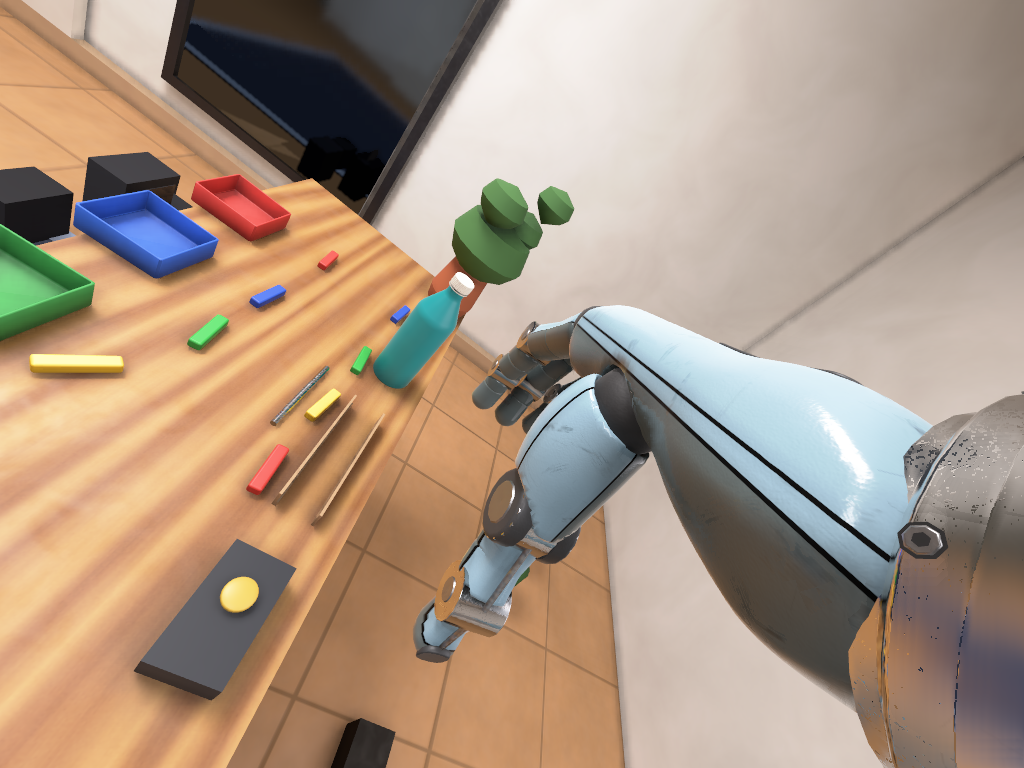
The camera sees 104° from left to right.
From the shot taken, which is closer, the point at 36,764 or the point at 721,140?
the point at 36,764

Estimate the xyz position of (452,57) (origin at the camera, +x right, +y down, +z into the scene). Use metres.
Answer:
(-0.250, -1.373, 1.695)

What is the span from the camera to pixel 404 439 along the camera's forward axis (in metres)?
1.716

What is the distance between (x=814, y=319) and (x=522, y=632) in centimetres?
198.3

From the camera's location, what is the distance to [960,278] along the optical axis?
1.551 meters

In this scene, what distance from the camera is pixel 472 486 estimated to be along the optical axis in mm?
1807

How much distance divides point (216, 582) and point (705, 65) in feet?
7.144

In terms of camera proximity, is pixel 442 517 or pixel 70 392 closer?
pixel 70 392

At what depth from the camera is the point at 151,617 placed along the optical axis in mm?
324

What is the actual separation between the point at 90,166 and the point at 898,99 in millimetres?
2939

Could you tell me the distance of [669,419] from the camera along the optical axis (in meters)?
0.080

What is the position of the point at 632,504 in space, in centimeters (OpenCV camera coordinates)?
(66.5, 66.5, 222.4)

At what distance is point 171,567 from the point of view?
13.78 inches

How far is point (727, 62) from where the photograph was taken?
62.93 inches

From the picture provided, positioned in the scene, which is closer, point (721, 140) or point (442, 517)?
point (442, 517)

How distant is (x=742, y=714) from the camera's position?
126.8cm

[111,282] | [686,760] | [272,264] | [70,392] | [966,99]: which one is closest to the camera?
[70,392]

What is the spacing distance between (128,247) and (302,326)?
0.682ft

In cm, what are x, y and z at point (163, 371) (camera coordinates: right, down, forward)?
(-38.5, -1.4, 44.5)

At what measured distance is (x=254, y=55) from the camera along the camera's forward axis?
172.5 cm

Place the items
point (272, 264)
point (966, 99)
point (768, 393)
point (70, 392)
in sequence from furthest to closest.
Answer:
point (966, 99) → point (272, 264) → point (70, 392) → point (768, 393)

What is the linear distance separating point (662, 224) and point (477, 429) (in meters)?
1.362

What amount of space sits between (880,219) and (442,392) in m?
2.196
